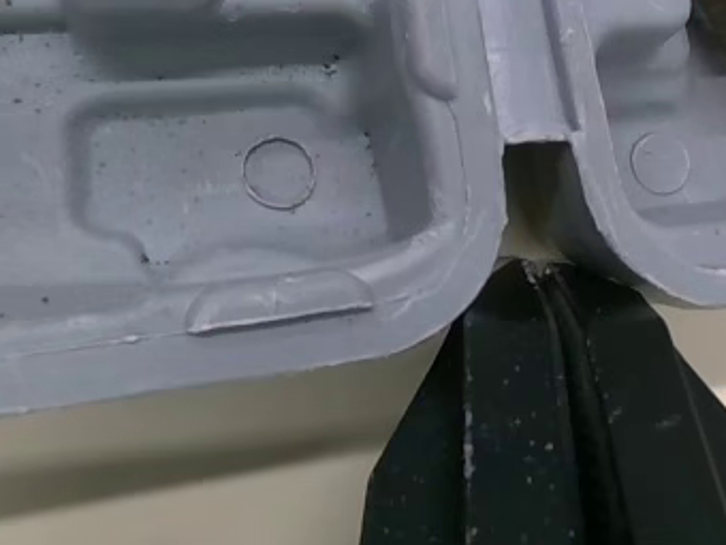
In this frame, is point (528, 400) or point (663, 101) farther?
point (663, 101)

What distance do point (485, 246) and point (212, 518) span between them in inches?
1.64

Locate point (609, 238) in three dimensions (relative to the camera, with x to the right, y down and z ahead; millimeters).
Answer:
(24, -3, 80)

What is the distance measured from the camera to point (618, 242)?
81mm

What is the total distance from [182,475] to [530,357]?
4.0 cm

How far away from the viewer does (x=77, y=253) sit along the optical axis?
0.087 m

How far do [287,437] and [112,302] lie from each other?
0.91 inches

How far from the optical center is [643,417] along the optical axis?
0.066 metres

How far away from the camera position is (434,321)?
0.076 metres

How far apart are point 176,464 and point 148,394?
2.3 cm

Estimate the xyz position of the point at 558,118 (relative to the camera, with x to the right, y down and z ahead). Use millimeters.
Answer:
(20, -16, 83)

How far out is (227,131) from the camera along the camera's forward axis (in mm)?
91

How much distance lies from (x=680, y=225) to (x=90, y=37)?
2.54 inches

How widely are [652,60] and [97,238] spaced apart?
2.57 inches

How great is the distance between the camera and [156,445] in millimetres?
92

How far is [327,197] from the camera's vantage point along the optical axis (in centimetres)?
9.3

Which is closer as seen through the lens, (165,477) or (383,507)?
(383,507)

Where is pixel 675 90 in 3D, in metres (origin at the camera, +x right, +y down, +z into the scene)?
(0.039, -0.023, 0.099)

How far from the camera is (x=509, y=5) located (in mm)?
85

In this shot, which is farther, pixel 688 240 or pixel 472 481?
pixel 688 240

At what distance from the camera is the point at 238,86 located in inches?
3.59
